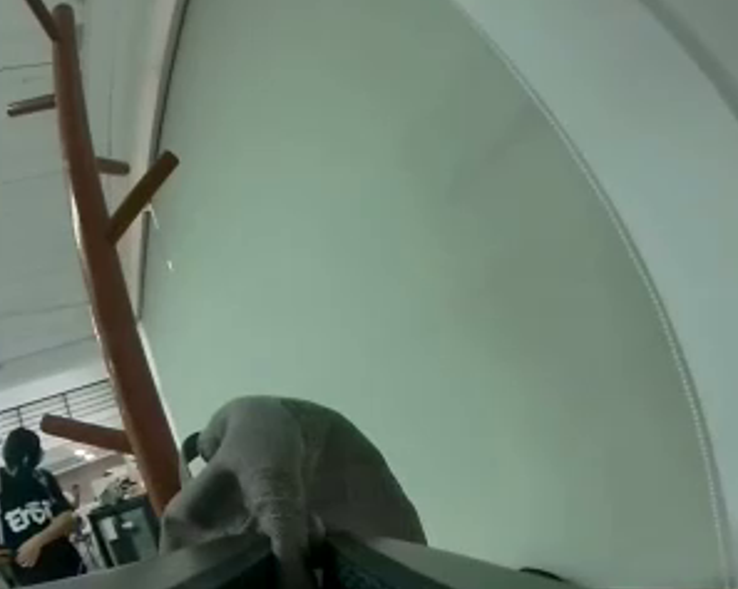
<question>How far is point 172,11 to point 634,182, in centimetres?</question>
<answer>157.6</answer>
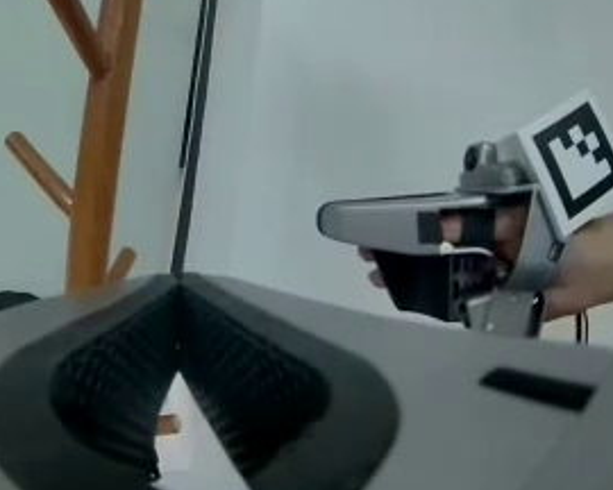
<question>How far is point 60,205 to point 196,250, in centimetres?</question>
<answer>53.0</answer>
